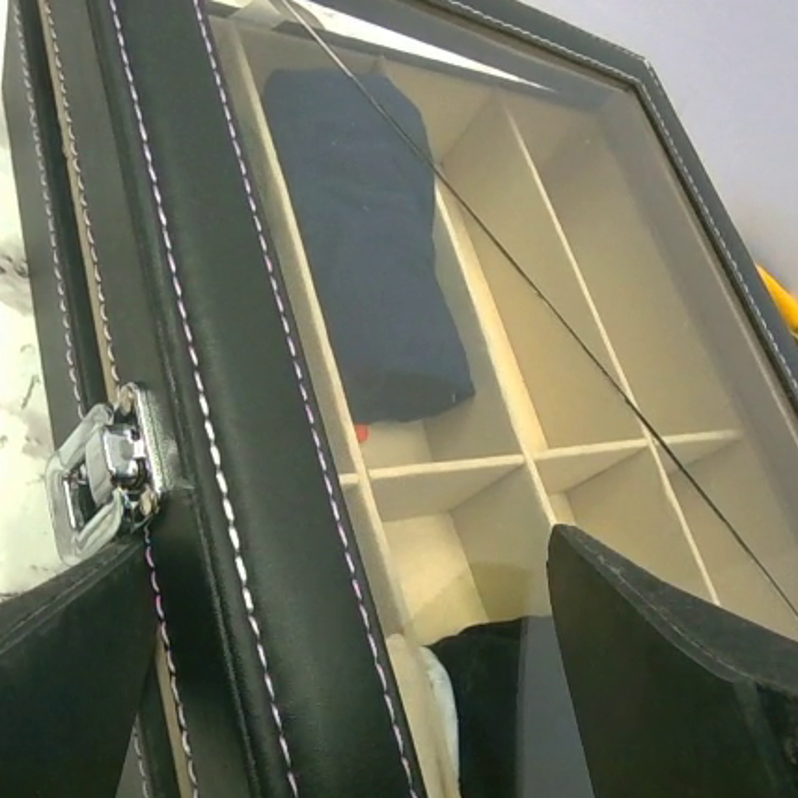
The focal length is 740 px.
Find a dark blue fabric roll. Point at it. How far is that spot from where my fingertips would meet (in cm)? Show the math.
Where the fingertips would meet: pixel (351, 548), depth ~ 14.9 cm
Dark blue fabric roll: pixel (362, 191), depth ~ 23.3 cm
Ahead = object depth - fingertip depth = 23.3 - 14.9 = 8.4 cm
Right of the fingertips ~ 0.0 cm
Down from the fingertips ~ -10.3 cm
Distance = sqrt(ahead**2 + right**2 + down**2) = sqrt(8.4**2 + 0.0**2 + (-10.3)**2) = 13.3 cm
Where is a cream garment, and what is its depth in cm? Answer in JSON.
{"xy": [437, 698], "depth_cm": 17.5}
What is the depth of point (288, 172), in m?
0.218
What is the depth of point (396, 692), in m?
0.115
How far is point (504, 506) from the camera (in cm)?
23.6
